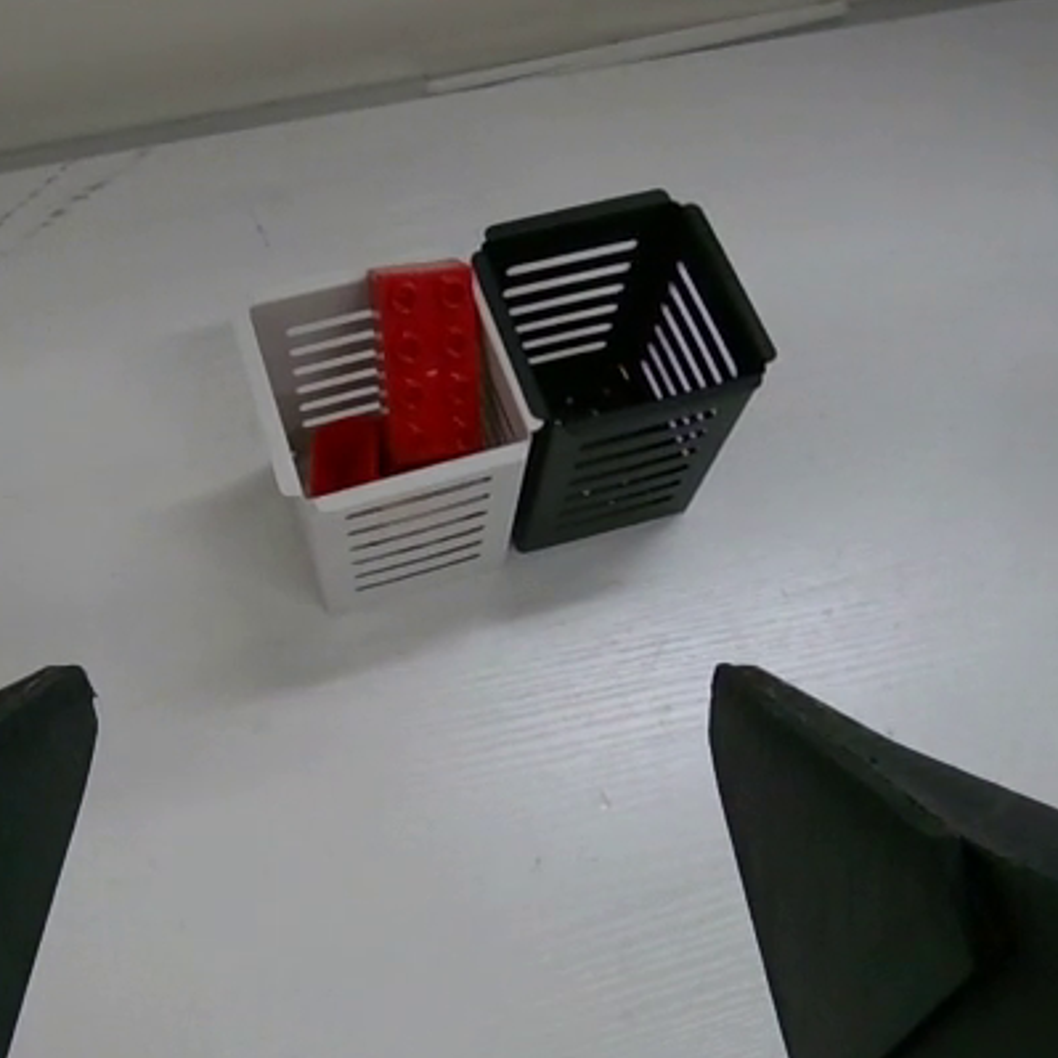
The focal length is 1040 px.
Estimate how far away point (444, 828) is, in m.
0.39
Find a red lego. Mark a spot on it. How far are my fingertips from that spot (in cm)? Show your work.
Where the fingertips would meet: at (393, 687), depth ≈ 14.9 cm
Red lego: at (422, 306), depth ≈ 33.9 cm
Forward = object depth - fingertip depth = 33.9 - 14.9 = 19.0 cm
Right of the fingertips ≈ 0.2 cm
Down from the fingertips ≈ -10.4 cm
Distance = √(forward² + right² + down²) = √(19.0² + 0.2² + (-10.4)²) = 21.7 cm
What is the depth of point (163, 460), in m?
0.44
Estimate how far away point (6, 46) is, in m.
0.48
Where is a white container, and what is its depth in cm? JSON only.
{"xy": [430, 526], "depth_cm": 36.4}
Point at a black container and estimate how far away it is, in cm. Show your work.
Position in the image: (635, 340)
Opposite edges: (592, 204), (659, 515)
Span in the image = √((659 - 592)² + (515 - 204)²) = 318 px
Physical span ≈ 12.5 cm
Depth = focal length · physical span / span in the image = 1040 · 12.5 / 318 = 40.9 cm
